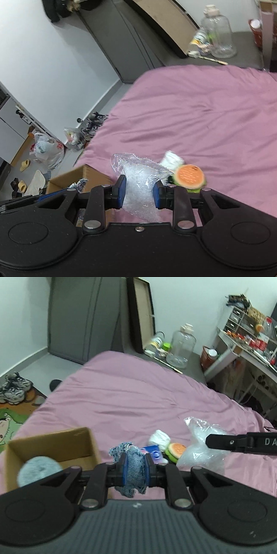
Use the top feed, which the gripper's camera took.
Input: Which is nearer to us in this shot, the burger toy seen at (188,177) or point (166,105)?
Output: The burger toy seen at (188,177)
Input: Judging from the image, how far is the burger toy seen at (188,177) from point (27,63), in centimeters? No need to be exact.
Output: 136 centimeters
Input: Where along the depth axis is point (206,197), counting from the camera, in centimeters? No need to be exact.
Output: 8 centimeters
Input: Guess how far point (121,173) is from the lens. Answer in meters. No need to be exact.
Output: 0.15 meters
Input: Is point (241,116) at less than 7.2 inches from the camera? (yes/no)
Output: No
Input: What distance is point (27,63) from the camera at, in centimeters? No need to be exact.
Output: 94 centimeters
